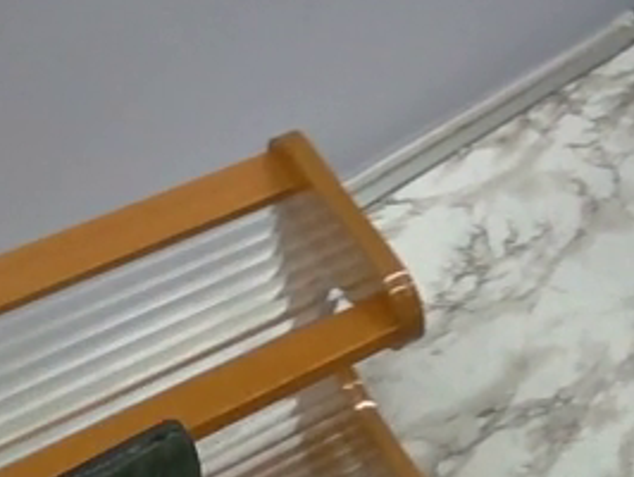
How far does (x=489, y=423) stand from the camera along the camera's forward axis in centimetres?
64.2

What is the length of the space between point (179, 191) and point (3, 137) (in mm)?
215

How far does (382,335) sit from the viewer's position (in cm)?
34.5

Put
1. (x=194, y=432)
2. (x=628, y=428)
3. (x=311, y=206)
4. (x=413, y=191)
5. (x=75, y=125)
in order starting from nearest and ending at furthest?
(x=194, y=432)
(x=311, y=206)
(x=75, y=125)
(x=628, y=428)
(x=413, y=191)

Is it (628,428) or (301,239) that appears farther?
(628,428)

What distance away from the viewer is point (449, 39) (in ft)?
2.535

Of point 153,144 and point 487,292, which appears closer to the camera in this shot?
point 153,144

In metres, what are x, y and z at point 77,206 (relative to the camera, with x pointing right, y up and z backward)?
(-0.150, 0.019, -0.634)

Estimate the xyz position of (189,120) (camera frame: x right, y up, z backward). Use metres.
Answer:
(-0.081, 0.076, -0.647)

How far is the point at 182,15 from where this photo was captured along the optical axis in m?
0.590

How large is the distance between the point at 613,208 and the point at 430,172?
0.157m

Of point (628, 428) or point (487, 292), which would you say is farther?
point (487, 292)

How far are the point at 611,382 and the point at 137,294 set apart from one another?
0.412m

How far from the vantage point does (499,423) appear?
642 millimetres

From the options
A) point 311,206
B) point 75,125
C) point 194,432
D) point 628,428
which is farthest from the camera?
point 628,428

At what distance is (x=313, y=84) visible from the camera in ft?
2.303

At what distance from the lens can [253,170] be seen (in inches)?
15.56

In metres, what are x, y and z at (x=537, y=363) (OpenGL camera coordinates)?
(0.162, -0.092, -0.672)

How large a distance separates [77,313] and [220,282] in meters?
0.053

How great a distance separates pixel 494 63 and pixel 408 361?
30.5 centimetres

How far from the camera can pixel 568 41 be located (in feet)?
2.943

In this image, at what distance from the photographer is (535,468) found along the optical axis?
2.030 feet

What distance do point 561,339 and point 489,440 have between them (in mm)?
103
